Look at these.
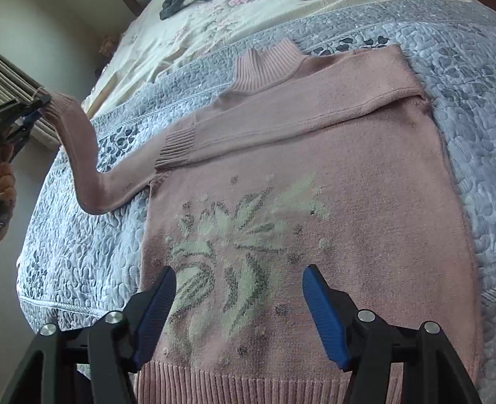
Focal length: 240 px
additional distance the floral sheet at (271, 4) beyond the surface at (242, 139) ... 229 mm.
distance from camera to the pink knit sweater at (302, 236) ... 259 mm.
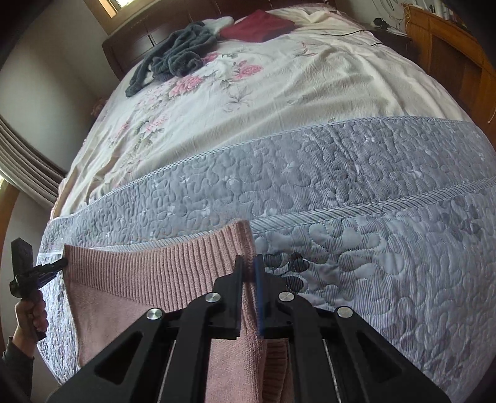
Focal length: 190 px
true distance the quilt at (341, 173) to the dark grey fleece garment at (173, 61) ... 808 mm.
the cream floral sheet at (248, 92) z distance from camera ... 399 mm.
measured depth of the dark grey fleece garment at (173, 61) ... 576 mm.
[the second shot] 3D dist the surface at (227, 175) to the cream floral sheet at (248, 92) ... 259 mm.
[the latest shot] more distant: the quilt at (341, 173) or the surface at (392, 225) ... The quilt at (341, 173).
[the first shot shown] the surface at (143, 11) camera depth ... 1105 mm.
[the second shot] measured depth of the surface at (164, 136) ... 453 mm.
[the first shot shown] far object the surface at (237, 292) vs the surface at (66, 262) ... The surface at (66, 262).
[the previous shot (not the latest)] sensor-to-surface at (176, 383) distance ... 245 mm.
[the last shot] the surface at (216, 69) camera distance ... 513 mm.
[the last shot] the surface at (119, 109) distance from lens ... 746 mm.
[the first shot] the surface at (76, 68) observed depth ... 1307 mm.
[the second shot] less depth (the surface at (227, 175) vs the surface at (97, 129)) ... The surface at (227, 175).
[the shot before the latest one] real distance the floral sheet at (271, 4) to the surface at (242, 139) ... 609 mm.
